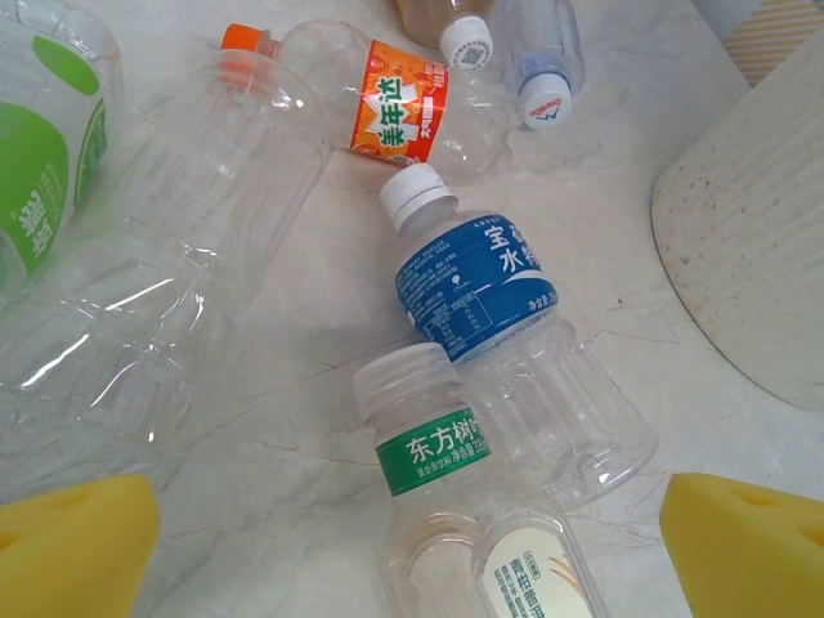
Of the statements the blue-labelled bottle at pixel (477, 292) is nearer or the tan bottle at pixel (447, 25) is nearer, regarding closeness to the lens, which one holds? The blue-labelled bottle is nearer.
Suppose the picture is drawn on a screen starting at its bottom row. Which shows up first, the blue-labelled bottle at pixel (477, 292) or the tan bottle at pixel (447, 25)? The blue-labelled bottle.
